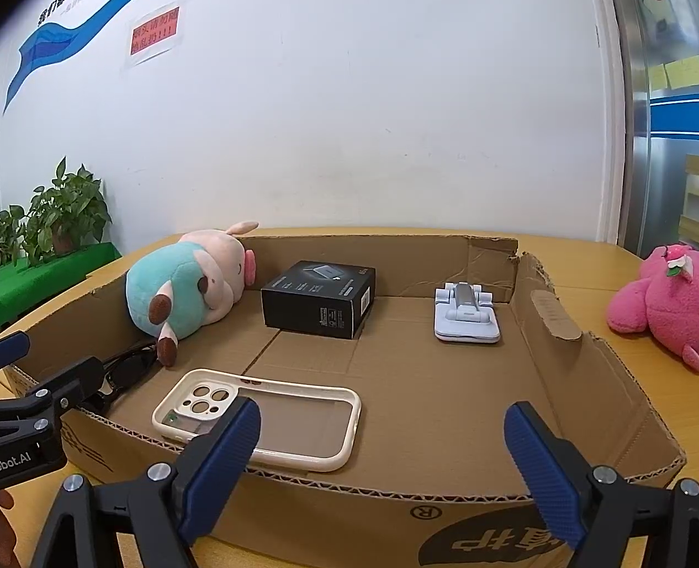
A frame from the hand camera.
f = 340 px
(1) Let me know the depth of the shallow cardboard box at (572,383). Roughly is fine.
Solution: 19 centimeters
(2) how far away is the cream phone case at (291,421) from the camera in this shot
Roughly is fine.
Solution: 23 centimeters
(3) Say the depth of the spot at pixel (358,403). Roughly is fine.
Solution: 24 centimeters
(4) I'm trying to tell which is farther from the camera, the spot at pixel (187,73) or the spot at pixel (658,314).
Solution: the spot at pixel (187,73)
(5) Which sits closer to the camera, the spot at pixel (584,254) or the spot at pixel (438,207), in this frame?
Solution: the spot at pixel (584,254)
(6) How far back from the lens is the spot at pixel (307,279)? Roughly is fine.
Solution: 37 centimeters
(7) Give me the direct distance from the shallow cardboard box at (572,383) to the cream phone case at (291,421). Roughly is fine.
Solution: 20 centimeters
(8) How far from the camera would you say the spot at pixel (223,333) is? Roughly is fine.
Solution: 36 centimeters
